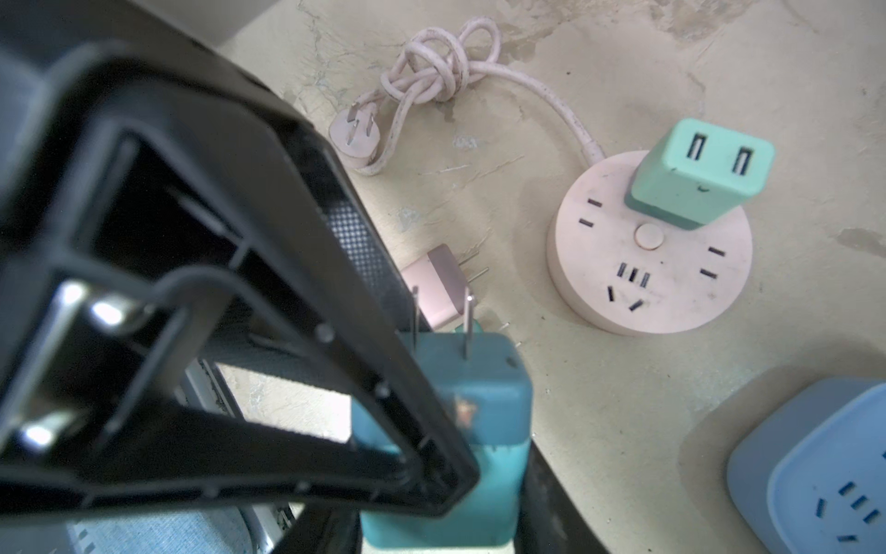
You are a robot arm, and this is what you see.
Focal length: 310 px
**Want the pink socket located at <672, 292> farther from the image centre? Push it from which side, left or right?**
left

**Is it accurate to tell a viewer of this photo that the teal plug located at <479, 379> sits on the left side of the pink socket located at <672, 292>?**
yes

